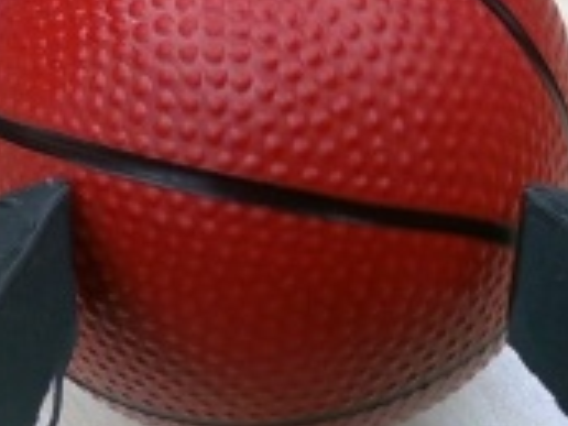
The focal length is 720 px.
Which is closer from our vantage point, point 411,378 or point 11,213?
point 11,213

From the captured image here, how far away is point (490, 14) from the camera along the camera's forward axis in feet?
0.317

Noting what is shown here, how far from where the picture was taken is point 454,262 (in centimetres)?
9.6

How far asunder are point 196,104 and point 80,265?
27 mm

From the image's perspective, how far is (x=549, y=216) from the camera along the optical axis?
0.292 ft

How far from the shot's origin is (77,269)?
0.094 m

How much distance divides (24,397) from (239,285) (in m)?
0.028

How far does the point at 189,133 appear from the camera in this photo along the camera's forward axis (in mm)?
87

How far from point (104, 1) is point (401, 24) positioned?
0.038 metres

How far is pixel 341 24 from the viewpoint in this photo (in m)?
0.088

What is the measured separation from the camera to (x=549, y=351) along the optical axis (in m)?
0.092

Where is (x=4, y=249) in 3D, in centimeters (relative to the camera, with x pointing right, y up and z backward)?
(-2.9, -0.4, -7.3)

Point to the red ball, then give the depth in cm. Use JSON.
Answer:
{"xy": [259, 97], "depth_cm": 8.6}

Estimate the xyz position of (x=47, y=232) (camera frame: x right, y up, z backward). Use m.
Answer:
(-0.027, -0.002, -0.081)

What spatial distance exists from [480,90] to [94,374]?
0.069 metres

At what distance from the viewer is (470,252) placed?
0.319 feet
